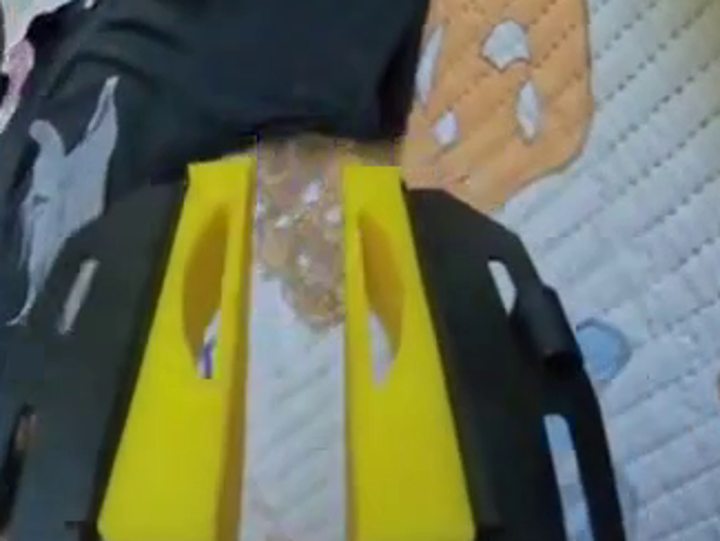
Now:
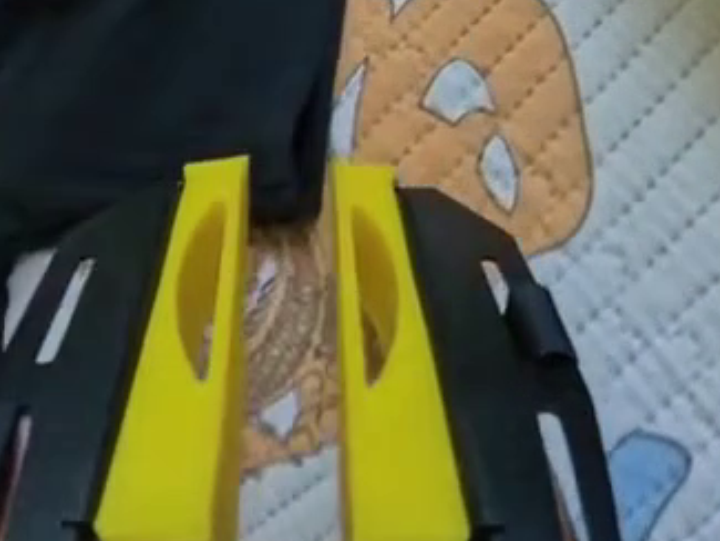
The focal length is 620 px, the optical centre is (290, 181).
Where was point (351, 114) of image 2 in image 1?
[433, 60]
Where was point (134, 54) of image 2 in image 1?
[292, 7]
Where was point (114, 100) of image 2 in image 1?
[278, 44]
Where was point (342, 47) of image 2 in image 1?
[430, 7]
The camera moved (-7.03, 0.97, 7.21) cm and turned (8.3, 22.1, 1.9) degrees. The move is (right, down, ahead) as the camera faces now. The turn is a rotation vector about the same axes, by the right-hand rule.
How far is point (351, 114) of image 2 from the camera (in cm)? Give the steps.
Match in image 1: (433, 60)
Lens distortion: small
With the camera's turn undone = (433, 60) rotated by (-8.3, -22.1, -1.9) degrees = (187, 153)
Parallax in x = 187 − 351 = -164 px
Pixels from centre = 187 − 290 = -103 px
Depth = (focal length × move right − pixels from centre × move ahead) ÷ parallax = (620 × (-7.03) − (-103) × 7.21) ÷ (-164) = (-4358.6 − (-742.63)) ÷ (-164) = -3615.97 ÷ (-164) = 22.0 cm
